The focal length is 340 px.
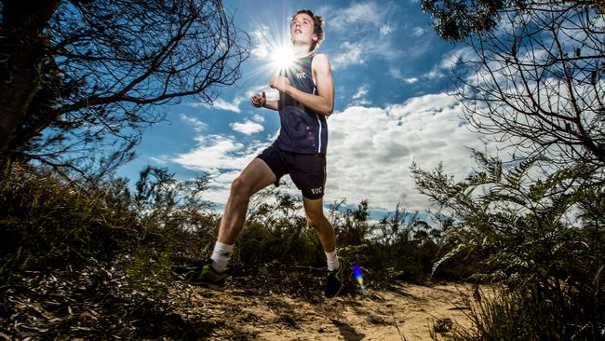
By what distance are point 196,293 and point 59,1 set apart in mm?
3851

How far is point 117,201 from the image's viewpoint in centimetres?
410

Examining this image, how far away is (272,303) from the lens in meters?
3.02

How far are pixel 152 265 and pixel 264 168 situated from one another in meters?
1.17

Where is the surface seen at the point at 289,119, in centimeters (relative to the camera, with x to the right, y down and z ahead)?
(-12, -46, 311)

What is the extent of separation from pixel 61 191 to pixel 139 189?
462 cm

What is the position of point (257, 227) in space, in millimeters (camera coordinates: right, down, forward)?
(-616, 781, 4637)

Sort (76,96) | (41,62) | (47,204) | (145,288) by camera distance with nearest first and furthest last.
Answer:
(145,288), (47,204), (41,62), (76,96)

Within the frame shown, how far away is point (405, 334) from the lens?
98.5 inches

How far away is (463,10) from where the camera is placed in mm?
4828

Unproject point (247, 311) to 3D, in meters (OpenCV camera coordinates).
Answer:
(-0.44, 1.12, 2.69)

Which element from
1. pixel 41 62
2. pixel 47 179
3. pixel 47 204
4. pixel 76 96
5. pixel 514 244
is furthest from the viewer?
pixel 76 96

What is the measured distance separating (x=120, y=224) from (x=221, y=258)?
4.65 ft

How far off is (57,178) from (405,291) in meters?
4.22

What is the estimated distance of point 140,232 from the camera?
3807 millimetres

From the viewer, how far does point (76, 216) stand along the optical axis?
286 centimetres

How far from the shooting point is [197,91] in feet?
21.0

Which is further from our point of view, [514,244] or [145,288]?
[145,288]

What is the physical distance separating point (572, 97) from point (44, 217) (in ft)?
13.8

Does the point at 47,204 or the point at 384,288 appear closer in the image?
the point at 47,204

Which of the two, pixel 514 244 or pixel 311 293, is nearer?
pixel 514 244

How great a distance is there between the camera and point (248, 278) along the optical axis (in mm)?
3643

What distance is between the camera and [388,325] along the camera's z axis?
110 inches
